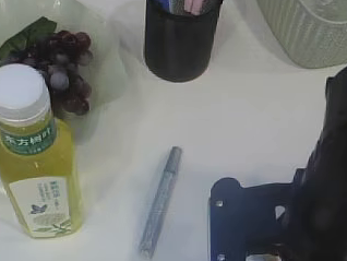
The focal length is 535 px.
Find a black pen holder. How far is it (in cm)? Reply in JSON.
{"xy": [185, 36], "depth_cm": 55.9}
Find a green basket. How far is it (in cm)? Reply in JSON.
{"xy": [334, 1], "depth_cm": 68.6}
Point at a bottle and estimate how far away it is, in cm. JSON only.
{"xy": [34, 161], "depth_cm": 40.6}
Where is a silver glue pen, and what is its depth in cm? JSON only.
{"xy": [159, 202], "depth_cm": 54.5}
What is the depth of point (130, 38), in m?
0.649
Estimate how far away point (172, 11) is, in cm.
56.2
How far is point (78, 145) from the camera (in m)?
0.574
